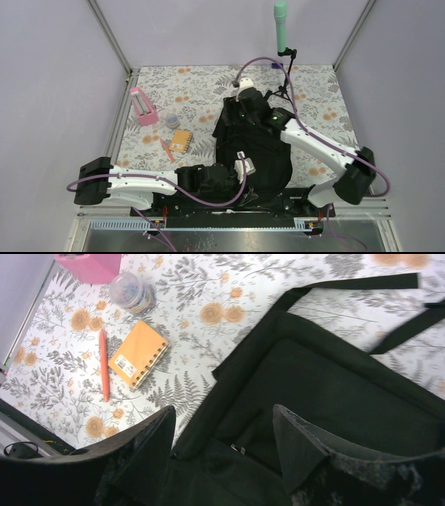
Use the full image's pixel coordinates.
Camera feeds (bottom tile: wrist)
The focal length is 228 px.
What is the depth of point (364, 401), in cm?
23.8
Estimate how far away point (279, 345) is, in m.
0.249
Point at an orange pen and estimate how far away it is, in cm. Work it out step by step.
Location: (104, 364)
Edges: (101, 329), (106, 401)
Apparent size = sqrt((106 - 101)^2 + (401 - 329)^2) = 72 px
Actual size ≈ 14.2 cm
Distance from the camera = focal length * actual size / apparent size = 228 * 14.2 / 72 = 45.0 cm
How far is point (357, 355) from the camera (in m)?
0.242
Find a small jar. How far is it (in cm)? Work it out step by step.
Location: (129, 293)
Edges: (121, 307), (141, 278)
Apparent size = sqrt((141 - 121)^2 + (307 - 278)^2) = 35 px
Actual size ≈ 6.0 cm
Distance from the camera = focal length * actual size / apparent size = 228 * 6.0 / 35 = 39.1 cm
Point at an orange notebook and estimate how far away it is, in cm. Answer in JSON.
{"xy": [139, 354], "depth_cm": 40.8}
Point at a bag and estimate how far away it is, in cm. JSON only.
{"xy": [336, 390], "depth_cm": 24.1}
